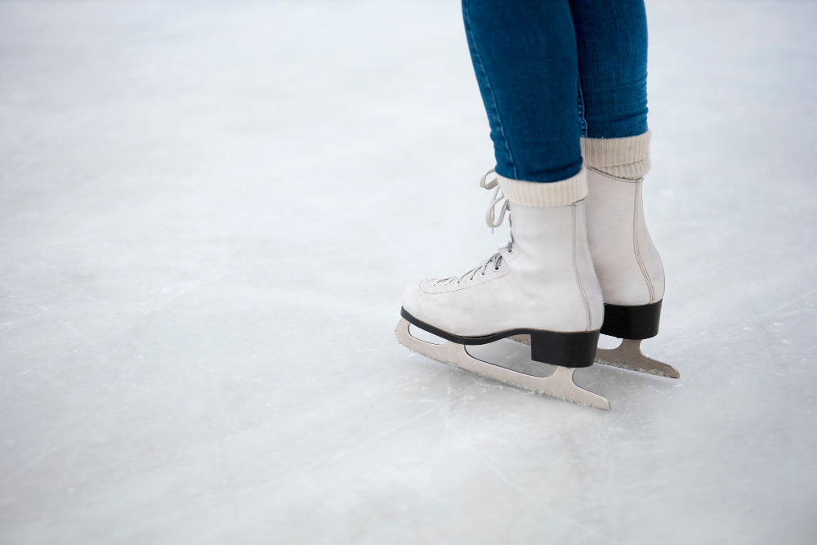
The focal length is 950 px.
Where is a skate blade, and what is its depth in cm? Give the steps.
Position in the image: (501, 373)
Endpoints: (395, 331), (609, 404)
Apparent size = √((609 - 395)² + (404 - 331)²) = 226 px
True size ≈ 28.2 cm
Depth = focal length · true size / apparent size = 950 · 28.2 / 226 = 118.5 cm
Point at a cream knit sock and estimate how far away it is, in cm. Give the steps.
Position in the image: (618, 155)
Endpoints: (582, 153), (649, 158)
Apparent size = √((649 - 582)² + (158 - 153)²) = 67 px
True size ≈ 7.9 cm
Depth = focal length · true size / apparent size = 950 · 7.9 / 67 = 112.0 cm
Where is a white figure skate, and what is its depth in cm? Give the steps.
Position in the image: (518, 301)
Endpoints: (423, 355), (590, 258)
Apparent size = √((590 - 423)² + (355 - 258)²) = 193 px
True size ≈ 23.0 cm
Depth = focal length · true size / apparent size = 950 · 23.0 / 193 = 113.2 cm
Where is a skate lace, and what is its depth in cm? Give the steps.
Position in the image: (493, 226)
Endpoints: (472, 280), (495, 171)
Apparent size = √((495 - 472)² + (280 - 171)²) = 111 px
True size ≈ 13.9 cm
Depth = focal length · true size / apparent size = 950 · 13.9 / 111 = 119.0 cm
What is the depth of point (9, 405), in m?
1.163
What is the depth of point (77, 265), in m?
1.528
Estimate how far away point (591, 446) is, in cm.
107.5
